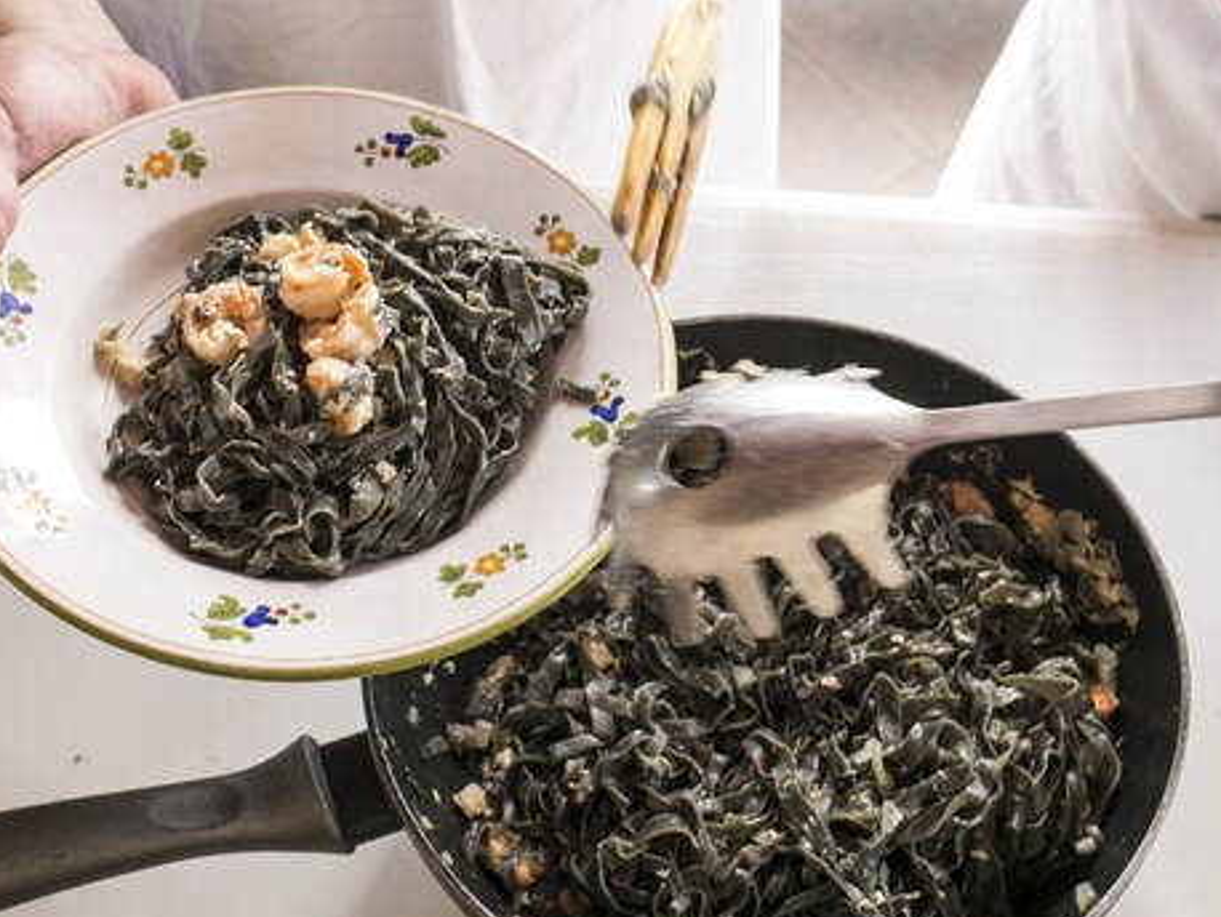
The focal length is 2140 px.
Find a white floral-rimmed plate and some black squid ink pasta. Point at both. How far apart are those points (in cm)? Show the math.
White floral-rimmed plate: pixel (134, 281), depth ≈ 75.6 cm
Black squid ink pasta: pixel (814, 763), depth ≈ 68.9 cm
Offset in the image plane ≈ 28.1 cm
Depth offset = 75.6 - 68.9 = 6.7 cm
Distance = √(offset in the image plane² + depth offset²) = √(28.1² + 6.7²) = 28.9 cm
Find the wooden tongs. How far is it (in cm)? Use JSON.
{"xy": [689, 62], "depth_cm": 72.7}
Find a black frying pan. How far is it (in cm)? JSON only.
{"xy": [425, 787], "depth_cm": 66.6}
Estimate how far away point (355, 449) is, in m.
0.716
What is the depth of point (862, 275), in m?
0.865
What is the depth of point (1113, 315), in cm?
85.1
